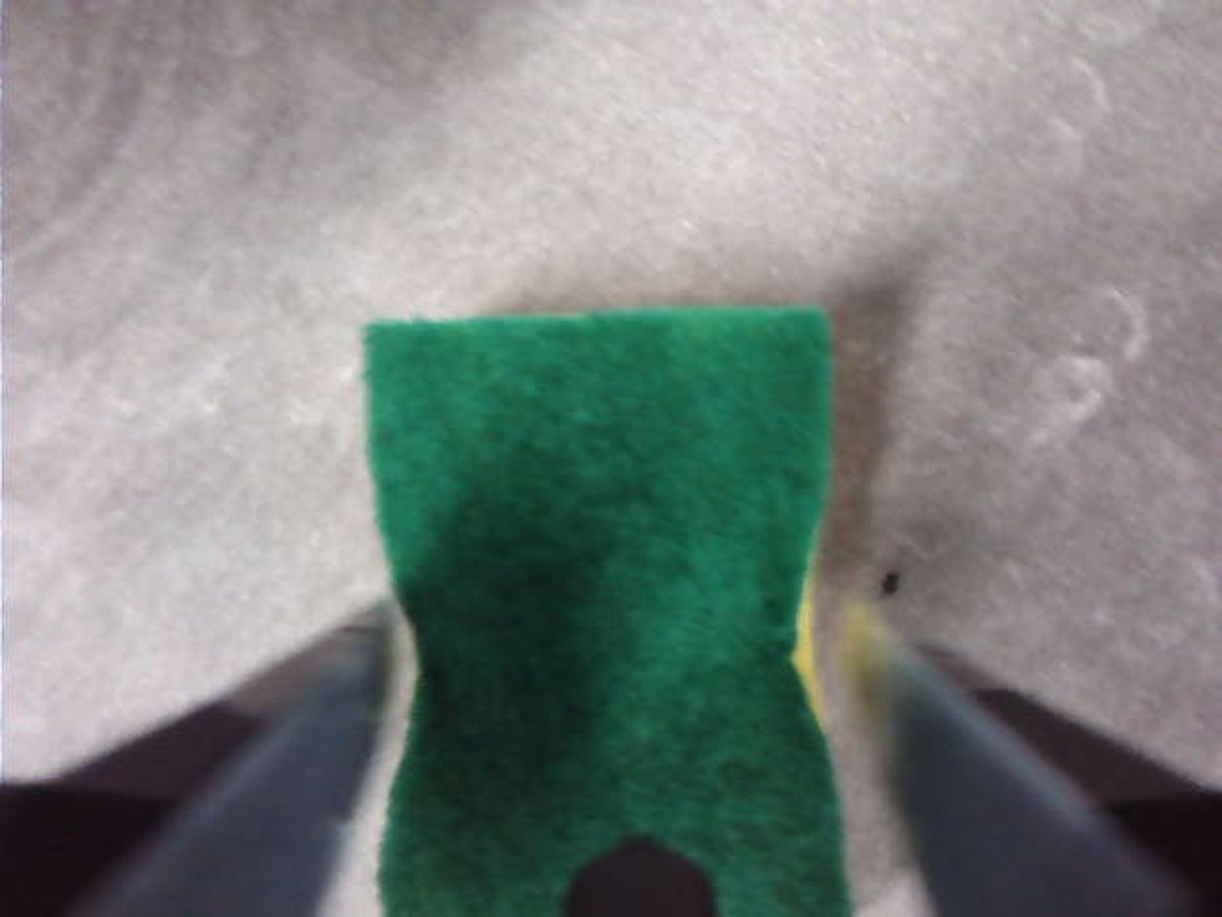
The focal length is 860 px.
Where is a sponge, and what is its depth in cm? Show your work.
Position in the image: (600, 482)
Edges: (412, 621), (797, 611)
Apparent span = √((797 - 412)² + (621 - 611)²) = 385 px
Real span ≈ 5.3 cm
Depth = focal length · real span / apparent span = 860 · 5.3 / 385 = 11.8 cm
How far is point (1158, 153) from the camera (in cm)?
14.1
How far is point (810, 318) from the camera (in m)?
0.115
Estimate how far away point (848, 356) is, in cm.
14.5
